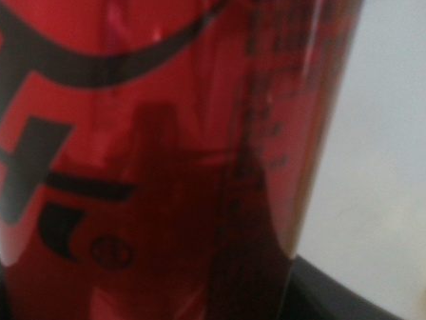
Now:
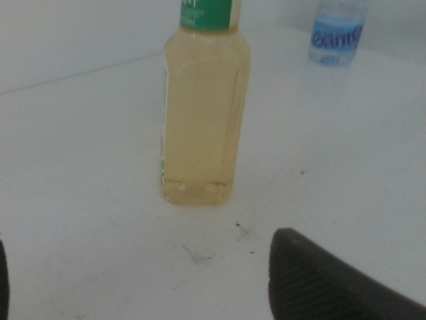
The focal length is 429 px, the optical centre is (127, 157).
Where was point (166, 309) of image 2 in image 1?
out of view
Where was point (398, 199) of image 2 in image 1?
out of view
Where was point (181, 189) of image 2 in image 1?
out of view
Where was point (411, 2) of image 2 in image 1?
out of view
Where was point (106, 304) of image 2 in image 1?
out of view
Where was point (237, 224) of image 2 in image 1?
out of view
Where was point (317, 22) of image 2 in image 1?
out of view
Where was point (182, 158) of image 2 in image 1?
out of view
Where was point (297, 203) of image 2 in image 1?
out of view
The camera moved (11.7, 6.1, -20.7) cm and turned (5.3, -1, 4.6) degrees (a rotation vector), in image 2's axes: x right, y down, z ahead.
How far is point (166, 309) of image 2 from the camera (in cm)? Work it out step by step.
Same point in image 1: out of view, so can't triangulate
Estimated depth ≈ 27.9 cm
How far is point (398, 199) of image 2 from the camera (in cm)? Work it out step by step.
Same point in image 1: out of view, so can't triangulate
Estimated depth ≈ 36.6 cm
